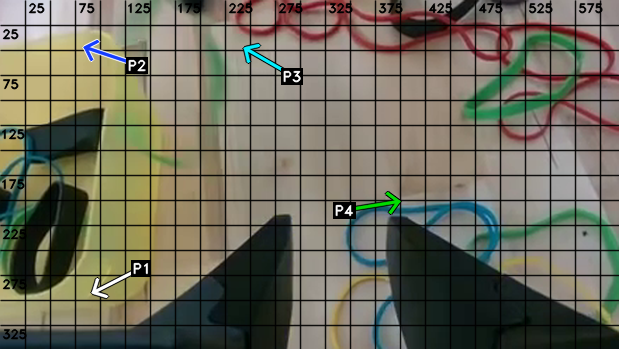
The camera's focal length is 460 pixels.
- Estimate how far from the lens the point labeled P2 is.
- approx. 8.6 in
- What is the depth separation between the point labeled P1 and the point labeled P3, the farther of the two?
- approx. 3.8 in
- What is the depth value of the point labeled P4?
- approx. 8.9 in
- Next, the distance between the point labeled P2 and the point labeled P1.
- approx. 4.7 in
